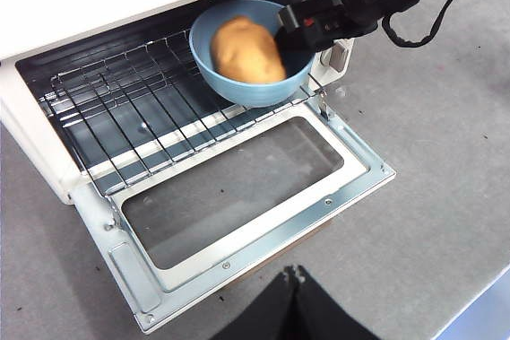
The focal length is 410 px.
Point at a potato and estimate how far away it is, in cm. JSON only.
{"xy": [246, 49], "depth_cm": 38.5}
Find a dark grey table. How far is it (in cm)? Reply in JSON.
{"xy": [448, 161], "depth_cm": 50.6}
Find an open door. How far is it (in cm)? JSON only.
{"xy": [237, 201], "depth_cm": 45.2}
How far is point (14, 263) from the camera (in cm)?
39.5
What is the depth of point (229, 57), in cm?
38.7
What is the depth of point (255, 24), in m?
0.403
